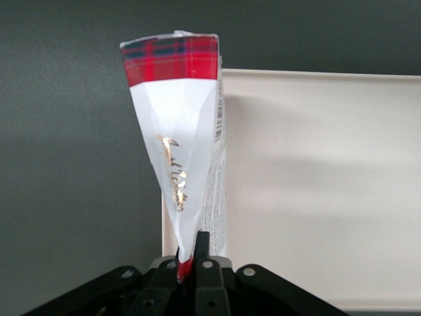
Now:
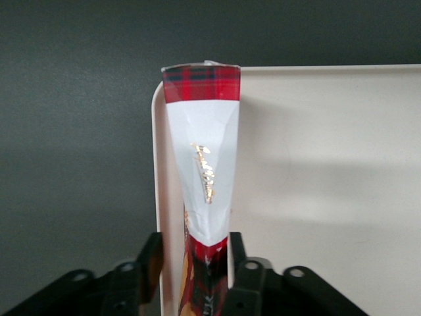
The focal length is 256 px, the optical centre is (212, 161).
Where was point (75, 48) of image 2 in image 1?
[93, 42]
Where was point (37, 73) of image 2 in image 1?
[55, 63]
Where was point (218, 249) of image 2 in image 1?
moved
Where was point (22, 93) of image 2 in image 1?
[39, 82]
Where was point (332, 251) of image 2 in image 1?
[320, 241]
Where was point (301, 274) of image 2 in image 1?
on the gripper
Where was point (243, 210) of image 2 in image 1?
[242, 201]
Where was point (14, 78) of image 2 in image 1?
[32, 66]
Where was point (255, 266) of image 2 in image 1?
on the gripper
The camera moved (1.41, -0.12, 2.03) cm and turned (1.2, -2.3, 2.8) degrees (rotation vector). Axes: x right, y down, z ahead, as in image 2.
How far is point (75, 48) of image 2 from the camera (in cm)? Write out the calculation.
Match in image 1: (93, 42)
Lens distortion: small
Without the rotation = (93, 42) rotated by (-1.2, 2.3, -2.8) degrees = (101, 56)
Disparity in x = 101 − 75 = 26 px
Pixels from centre = 101 − 212 = -111 px
Depth = (focal length × move right − pixels from centre × move ahead) ÷ disparity = (256 × 1.41 − (-111) × 2.03) ÷ 26 = (360.96 − (-225.33)) ÷ 26 = 586.29 ÷ 26 = 22.5 cm
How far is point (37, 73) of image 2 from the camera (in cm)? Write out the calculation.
Match in image 1: (55, 63)
Lens distortion: small
Without the rotation = (55, 63) rotated by (-1.2, 2.3, -2.8) degrees = (66, 79)
Disparity in x = 66 − 37 = 29 px
Pixels from centre = 66 − 212 = -146 px
Depth = (focal length × move right − pixels from centre × move ahead) ÷ disparity = (256 × 1.41 − (-146) × 2.03) ÷ 29 = (360.96 − (-296.38)) ÷ 29 = 657.34 ÷ 29 = 22.7 cm
